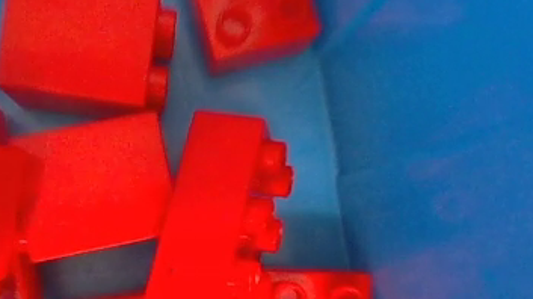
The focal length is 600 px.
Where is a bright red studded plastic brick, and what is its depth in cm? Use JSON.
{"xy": [103, 194], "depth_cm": 14.7}
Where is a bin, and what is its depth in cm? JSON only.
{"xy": [488, 117], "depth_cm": 10.2}
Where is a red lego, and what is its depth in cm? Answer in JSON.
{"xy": [257, 15], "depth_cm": 16.6}
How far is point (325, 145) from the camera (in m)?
0.186
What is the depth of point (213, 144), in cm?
15.2
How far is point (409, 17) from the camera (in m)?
0.124
